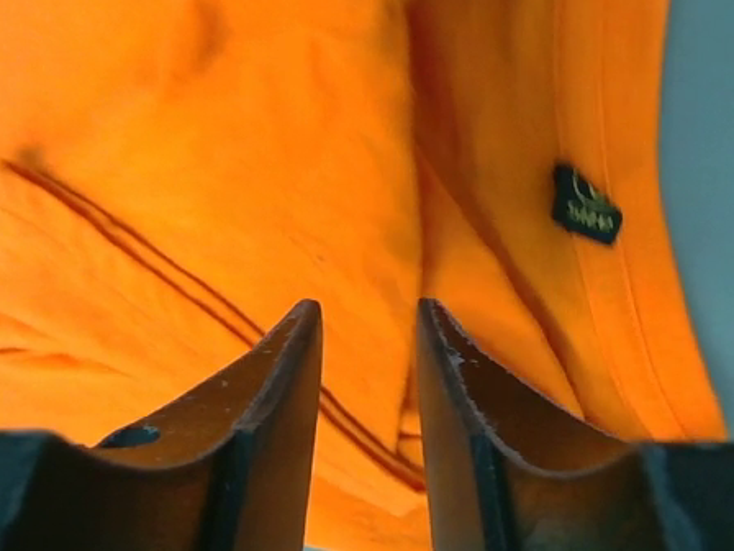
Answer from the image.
<question>How far sideways must you move the gripper to be aligned with the orange cloth at pixel column 258, row 72?
[A] right by 3 cm
[B] left by 3 cm</question>
<answer>[B] left by 3 cm</answer>
<question>What advance is still needed to bring the fingertips level with the orange cloth at pixel column 258, row 72?
[A] 6 cm
[B] 3 cm</question>
<answer>[A] 6 cm</answer>
